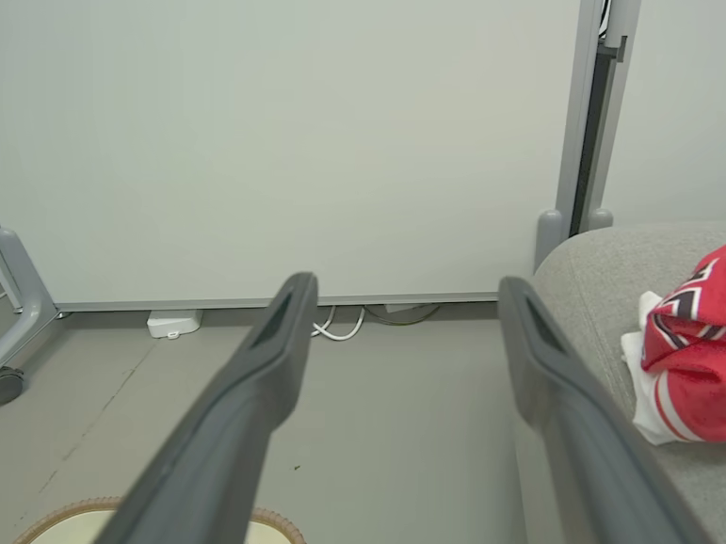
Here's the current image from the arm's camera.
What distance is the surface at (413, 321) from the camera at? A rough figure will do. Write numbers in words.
eighty-nine centimetres
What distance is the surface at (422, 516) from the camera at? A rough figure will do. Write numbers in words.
fifty-eight centimetres
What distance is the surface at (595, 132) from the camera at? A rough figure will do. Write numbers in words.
sixty-five centimetres
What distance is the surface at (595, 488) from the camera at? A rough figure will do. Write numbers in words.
six centimetres
